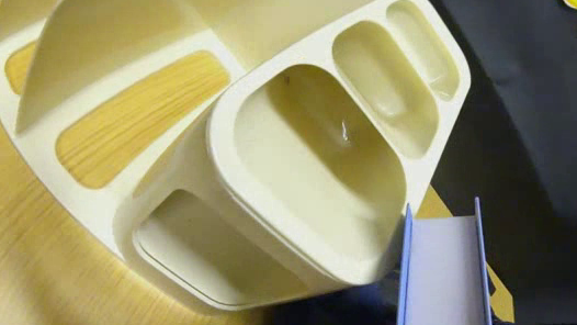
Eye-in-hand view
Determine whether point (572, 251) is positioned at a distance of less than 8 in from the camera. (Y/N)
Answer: N
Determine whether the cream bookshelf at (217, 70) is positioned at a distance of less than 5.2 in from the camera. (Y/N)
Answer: N
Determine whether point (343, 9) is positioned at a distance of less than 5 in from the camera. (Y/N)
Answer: N
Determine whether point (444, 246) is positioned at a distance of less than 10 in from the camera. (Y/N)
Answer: Y
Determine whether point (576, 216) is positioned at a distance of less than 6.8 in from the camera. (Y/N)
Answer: N
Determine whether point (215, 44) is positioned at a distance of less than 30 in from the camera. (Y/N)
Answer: Y
